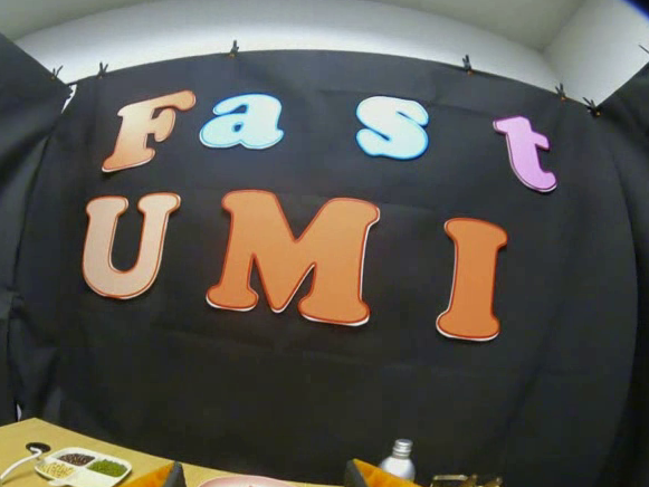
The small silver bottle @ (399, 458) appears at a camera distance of 15.8 inches.
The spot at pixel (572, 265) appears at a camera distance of 30.4 inches.
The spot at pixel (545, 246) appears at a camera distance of 31.2 inches.
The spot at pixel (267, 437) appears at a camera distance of 27.1 inches.
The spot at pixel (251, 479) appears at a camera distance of 19.6 inches.
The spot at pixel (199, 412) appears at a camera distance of 28.4 inches.
